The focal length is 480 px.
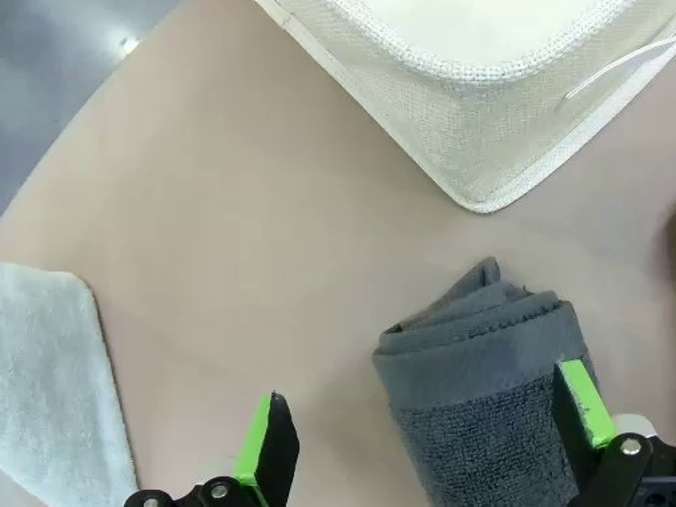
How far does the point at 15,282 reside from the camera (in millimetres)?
244

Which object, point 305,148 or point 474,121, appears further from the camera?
point 305,148

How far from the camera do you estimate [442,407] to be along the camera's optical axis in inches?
6.45

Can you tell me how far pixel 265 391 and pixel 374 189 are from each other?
0.13 metres

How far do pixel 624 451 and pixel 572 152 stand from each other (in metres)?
0.18

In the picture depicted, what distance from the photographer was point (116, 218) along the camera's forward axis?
307mm

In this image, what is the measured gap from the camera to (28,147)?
5.238ft

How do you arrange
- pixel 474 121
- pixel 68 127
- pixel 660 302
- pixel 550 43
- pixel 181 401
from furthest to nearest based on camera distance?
pixel 68 127
pixel 181 401
pixel 660 302
pixel 474 121
pixel 550 43

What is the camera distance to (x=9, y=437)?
0.22 m

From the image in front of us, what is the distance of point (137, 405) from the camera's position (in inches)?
11.40

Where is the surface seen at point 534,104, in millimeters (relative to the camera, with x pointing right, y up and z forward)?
(59, 45, 132)

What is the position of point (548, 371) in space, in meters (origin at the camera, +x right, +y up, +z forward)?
(0.076, -0.044, 0.161)

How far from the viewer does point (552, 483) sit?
15.3 cm

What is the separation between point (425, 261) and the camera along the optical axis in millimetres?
245

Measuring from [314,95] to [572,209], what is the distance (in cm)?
15.8

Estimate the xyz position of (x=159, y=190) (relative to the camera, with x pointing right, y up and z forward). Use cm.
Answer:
(-11.7, 4.0, 29.9)

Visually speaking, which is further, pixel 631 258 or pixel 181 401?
pixel 181 401

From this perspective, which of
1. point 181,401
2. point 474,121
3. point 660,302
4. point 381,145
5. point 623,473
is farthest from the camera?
point 181,401

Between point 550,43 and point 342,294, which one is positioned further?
point 342,294

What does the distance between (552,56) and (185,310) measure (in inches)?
9.69

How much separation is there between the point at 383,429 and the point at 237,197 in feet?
0.51

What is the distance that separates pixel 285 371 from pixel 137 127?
0.640 ft

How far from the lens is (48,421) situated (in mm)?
240
